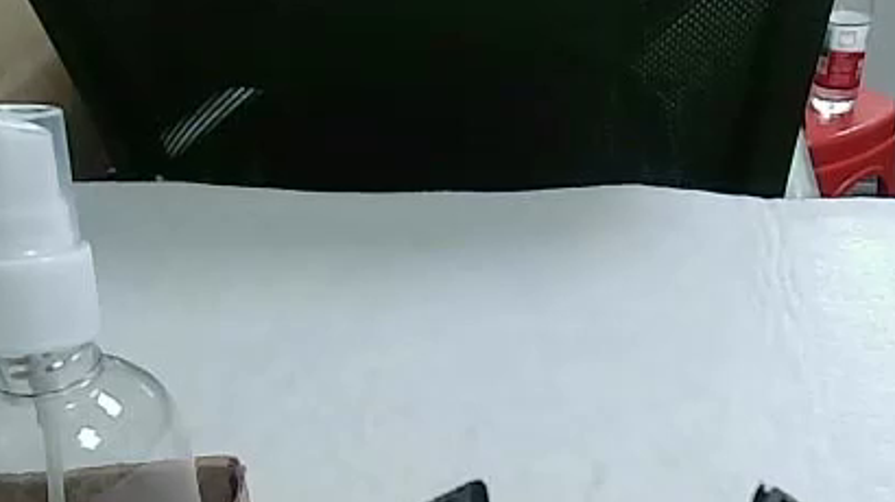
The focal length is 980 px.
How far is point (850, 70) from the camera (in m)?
1.25
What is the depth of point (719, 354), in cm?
35.9
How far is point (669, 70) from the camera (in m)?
0.54
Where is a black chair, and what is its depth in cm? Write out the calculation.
Position in the image: (404, 14)
Opposite edges: (40, 18), (828, 18)
Span in pixels = 828 - 40 = 788 px
Real span ≈ 45.6 cm
Depth = focal length × real span / span in pixels = 980 × 45.6 / 788 = 56.7 cm
